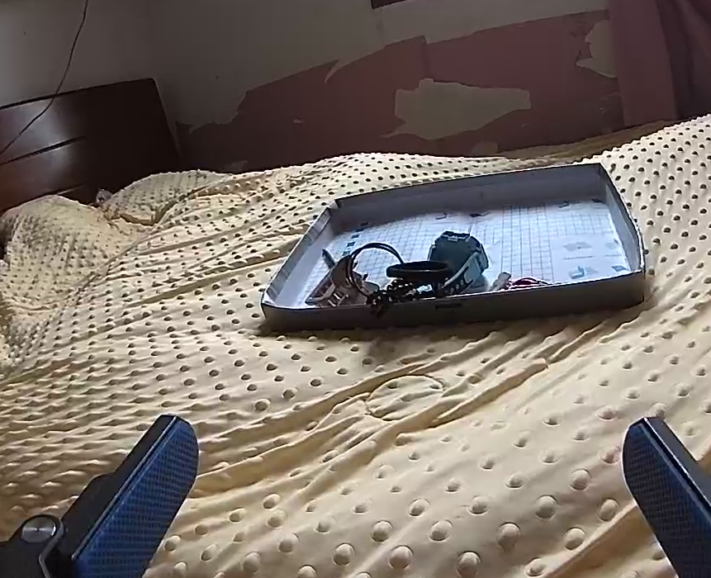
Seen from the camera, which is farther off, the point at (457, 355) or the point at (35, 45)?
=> the point at (35, 45)
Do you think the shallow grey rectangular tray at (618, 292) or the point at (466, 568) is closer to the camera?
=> the point at (466, 568)
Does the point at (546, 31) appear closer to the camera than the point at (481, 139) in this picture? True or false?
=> true
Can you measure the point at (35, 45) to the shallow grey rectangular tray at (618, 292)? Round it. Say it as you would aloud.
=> one hundred sixty-seven centimetres
